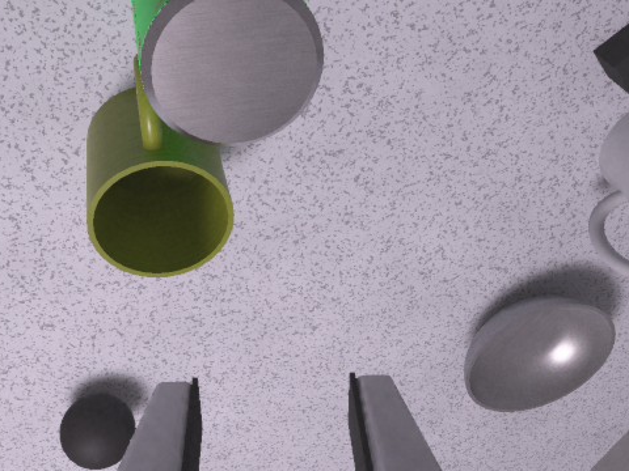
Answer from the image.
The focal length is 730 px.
Now find how far the bowl at column 536, row 352 is from the mug at column 155, row 200. Answer: 36.6 cm
please estimate depth for pixel column 146, row 284 Answer: 48.8 cm
what is distance of pixel column 108, row 287 to the camera Answer: 48.2 cm
Next: the ball at column 97, row 431 or the mug at column 155, row 200, which is closer to the camera? Answer: the mug
What depth would a depth sensor at the camera report for the bowl at column 536, row 352? Answer: 63.1 cm
For this image, is the can at column 228, row 66 less than 20 cm away from the camera? Write 1 for yes and 0 for no. Answer: 0
